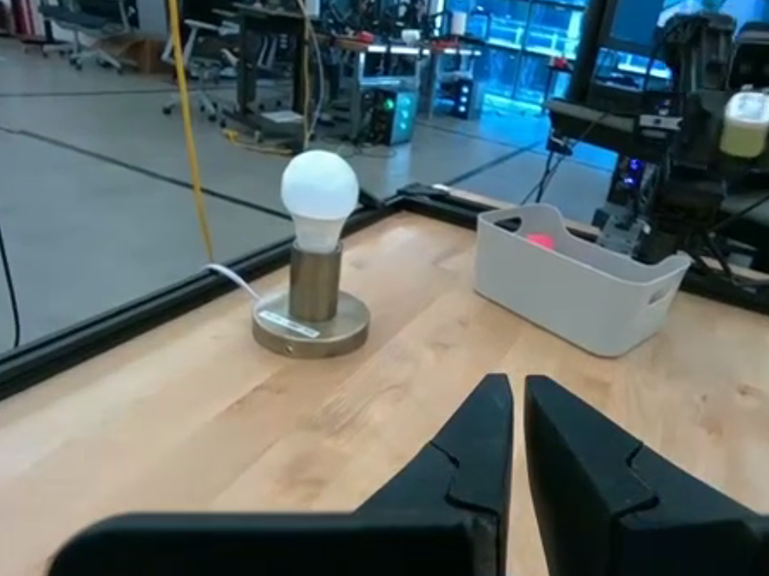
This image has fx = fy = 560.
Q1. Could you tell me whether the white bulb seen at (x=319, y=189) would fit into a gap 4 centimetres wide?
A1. no

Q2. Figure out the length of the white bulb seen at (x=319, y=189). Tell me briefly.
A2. 7.7 centimetres or so.

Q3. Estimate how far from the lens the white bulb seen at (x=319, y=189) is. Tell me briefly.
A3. Roughly 41.1 centimetres.

